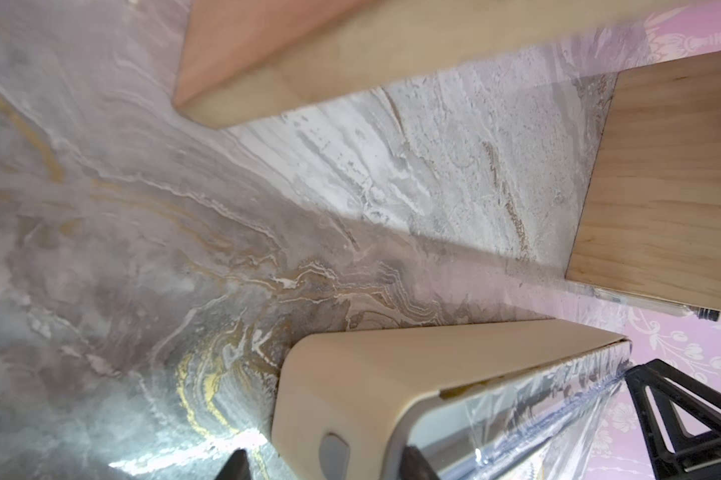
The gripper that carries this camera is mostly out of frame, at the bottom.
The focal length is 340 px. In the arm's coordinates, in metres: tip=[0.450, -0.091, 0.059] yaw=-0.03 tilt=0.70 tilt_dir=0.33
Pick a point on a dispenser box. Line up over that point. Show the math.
Dispenser box: at (368, 394)
Going straight down, the gripper lands at: (251, 387)
Offset right in the picture ≈ 0.017 m
Offset up in the picture ≈ 0.015 m, ignoring height (the point only appears below the landing spot because of the viewpoint)
Picture right, in the arm's axes = (cos(yaw), sin(yaw)) = (cos(-0.03), sin(-0.03)) = (1.000, -0.030)
Picture up, in the arm's axes = (-sin(yaw), cos(yaw)) = (0.030, 1.000)
Move = offset right · picture right + offset up · picture up = 0.017 · (1.000, -0.030) + 0.015 · (0.030, 1.000) = (0.017, 0.014) m
Goal = tip + move = (0.450, -0.091) + (0.017, 0.014) = (0.467, -0.077) m
Distance to move = √(0.017² + 0.014²) = 0.022 m
Lined up before the move (within 0.02 m)? 0.022 ≥ 0.02, so no
